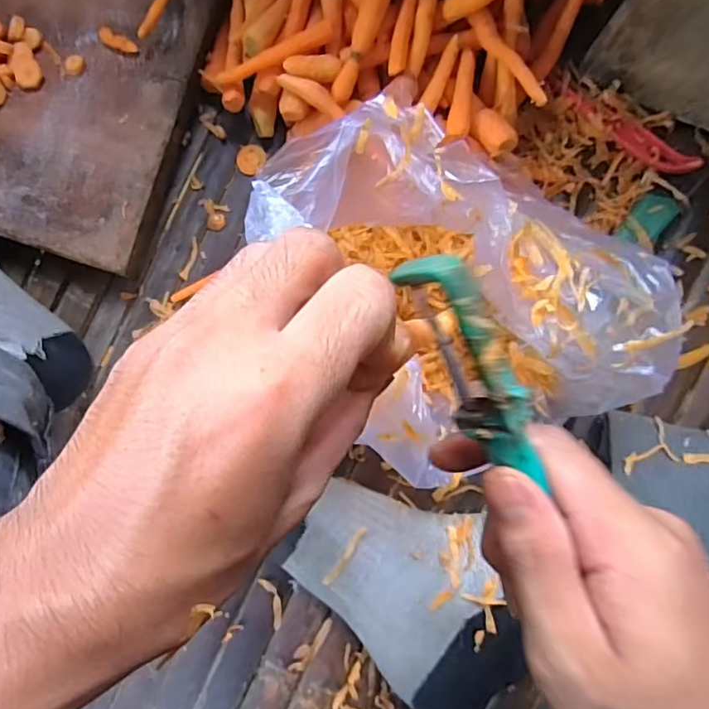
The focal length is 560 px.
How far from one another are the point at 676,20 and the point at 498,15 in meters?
0.098

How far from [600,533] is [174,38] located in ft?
1.289

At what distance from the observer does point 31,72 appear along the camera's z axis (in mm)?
366

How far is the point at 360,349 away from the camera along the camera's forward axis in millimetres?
141

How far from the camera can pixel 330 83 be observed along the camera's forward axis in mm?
361

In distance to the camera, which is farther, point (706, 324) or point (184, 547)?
point (706, 324)

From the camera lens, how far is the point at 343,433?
0.580 ft

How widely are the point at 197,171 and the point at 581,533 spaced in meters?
0.347

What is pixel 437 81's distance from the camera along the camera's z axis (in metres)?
0.370

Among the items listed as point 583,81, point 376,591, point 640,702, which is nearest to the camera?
point 640,702

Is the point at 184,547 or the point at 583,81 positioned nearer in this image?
the point at 184,547

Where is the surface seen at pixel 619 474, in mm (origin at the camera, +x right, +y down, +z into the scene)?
(153, 70, 365)

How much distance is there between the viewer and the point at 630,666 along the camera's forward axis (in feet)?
0.584

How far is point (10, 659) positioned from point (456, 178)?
0.773ft

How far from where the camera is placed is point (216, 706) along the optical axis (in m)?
0.417

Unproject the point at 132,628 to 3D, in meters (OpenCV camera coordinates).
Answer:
(-0.053, 0.064, 0.126)

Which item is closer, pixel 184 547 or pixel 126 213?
pixel 184 547

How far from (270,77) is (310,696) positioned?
17.35 inches

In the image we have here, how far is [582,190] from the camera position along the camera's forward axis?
0.413 metres

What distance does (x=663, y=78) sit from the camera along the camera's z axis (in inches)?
15.12

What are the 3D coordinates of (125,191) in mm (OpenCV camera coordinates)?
(-162, -114, 365)

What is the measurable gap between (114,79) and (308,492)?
357 mm

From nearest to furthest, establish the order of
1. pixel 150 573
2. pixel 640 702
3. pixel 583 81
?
pixel 150 573 → pixel 640 702 → pixel 583 81
